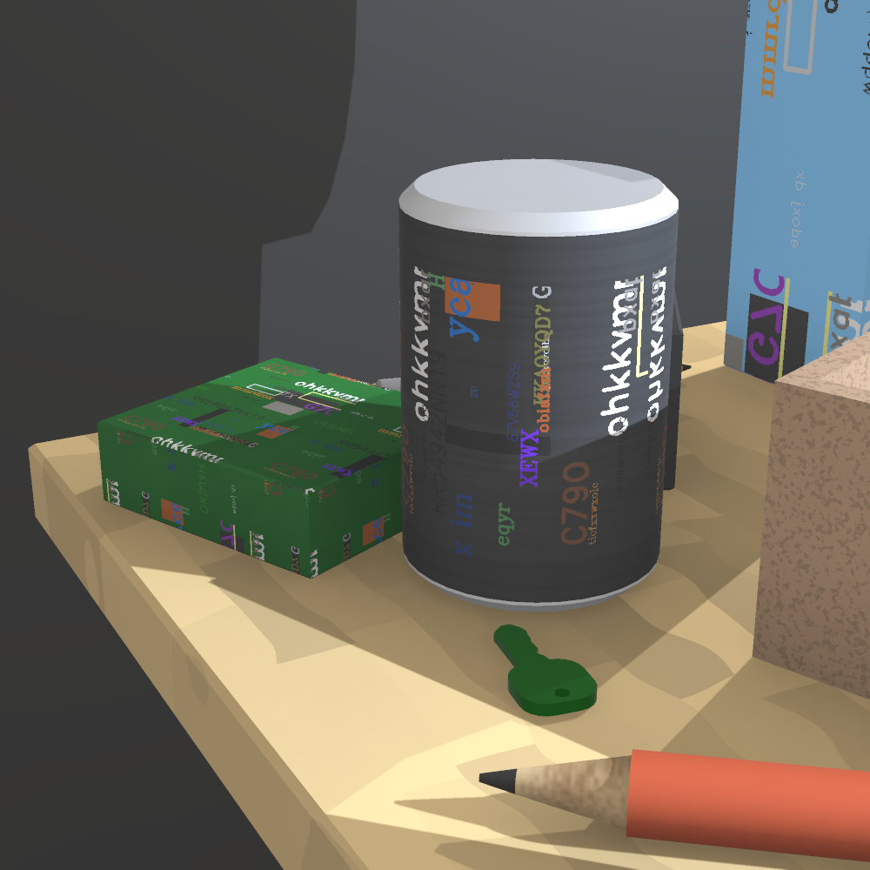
[request] Which sits closer to the camera, the spot at pixel (196, 485) or the can at (535, 378), in this frame?
[reply] can at (535, 378)
[request] what is distance of the key at (544, 677) to the camera
I need it in millimetres. Leave out the unit.
[reply] 379
[request] Depth of the spot at pixel (771, 463) from the viewer? I need it in millimetres. Leave out the unit.
[reply] 375
[request] Is the spot at pixel (746, 314) nearer to the camera than the box at (264, 464), or the other way round?
[reply] box at (264, 464)
